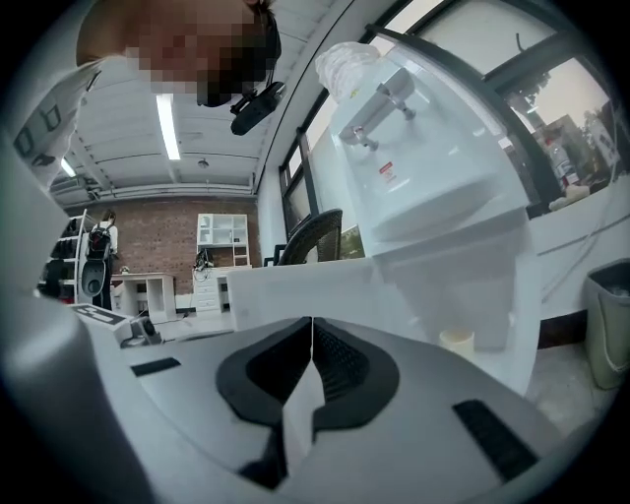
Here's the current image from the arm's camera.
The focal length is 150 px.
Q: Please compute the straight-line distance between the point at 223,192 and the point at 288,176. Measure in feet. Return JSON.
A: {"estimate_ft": 5.4}
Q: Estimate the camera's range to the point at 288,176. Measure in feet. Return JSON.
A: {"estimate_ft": 8.7}
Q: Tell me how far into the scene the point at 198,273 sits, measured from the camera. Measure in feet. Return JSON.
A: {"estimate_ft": 6.6}
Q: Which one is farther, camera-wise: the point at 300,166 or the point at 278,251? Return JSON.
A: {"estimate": "point at 300,166"}
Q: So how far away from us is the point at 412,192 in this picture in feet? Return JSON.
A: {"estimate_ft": 0.8}
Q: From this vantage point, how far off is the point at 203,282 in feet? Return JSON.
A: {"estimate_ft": 6.7}
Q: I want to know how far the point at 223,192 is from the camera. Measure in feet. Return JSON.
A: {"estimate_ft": 9.8}
